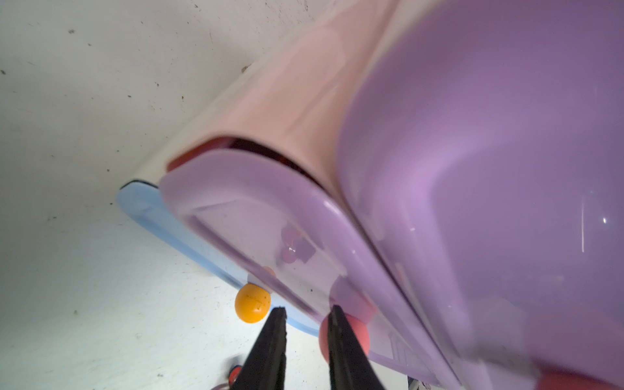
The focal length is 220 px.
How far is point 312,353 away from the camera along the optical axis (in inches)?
9.97

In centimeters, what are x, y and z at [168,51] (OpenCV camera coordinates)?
(-10.7, -10.1, 16.7)

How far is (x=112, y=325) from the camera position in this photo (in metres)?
0.126

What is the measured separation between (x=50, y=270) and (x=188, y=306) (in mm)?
76

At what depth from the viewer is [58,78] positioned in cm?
12.1

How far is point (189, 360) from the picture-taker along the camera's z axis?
0.154 metres

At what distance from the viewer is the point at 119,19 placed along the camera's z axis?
0.478ft

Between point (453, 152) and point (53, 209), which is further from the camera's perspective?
point (53, 209)

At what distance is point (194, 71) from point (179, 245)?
13.2cm

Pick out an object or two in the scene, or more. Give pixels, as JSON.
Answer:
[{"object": "pink knob", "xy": [361, 333]}]

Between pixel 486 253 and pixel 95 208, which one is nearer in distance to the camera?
pixel 486 253

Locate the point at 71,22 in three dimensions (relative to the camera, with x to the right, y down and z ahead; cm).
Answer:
(-13.8, -9.3, 12.7)

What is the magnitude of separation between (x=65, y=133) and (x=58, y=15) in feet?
0.209

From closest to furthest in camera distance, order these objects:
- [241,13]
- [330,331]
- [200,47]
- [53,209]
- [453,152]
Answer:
1. [453,152]
2. [330,331]
3. [53,209]
4. [200,47]
5. [241,13]

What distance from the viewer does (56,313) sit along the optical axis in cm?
11.1

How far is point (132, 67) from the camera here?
148 millimetres

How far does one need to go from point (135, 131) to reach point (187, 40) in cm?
8.8

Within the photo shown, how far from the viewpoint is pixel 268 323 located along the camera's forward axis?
0.266 ft
